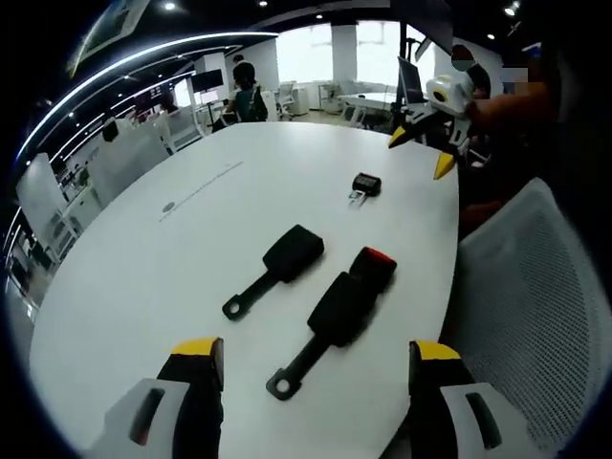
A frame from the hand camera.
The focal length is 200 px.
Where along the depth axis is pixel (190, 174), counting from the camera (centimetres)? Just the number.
53.7

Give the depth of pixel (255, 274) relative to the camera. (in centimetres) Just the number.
27.3

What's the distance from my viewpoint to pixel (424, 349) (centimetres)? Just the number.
8.3

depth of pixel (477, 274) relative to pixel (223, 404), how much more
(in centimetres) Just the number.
6.9

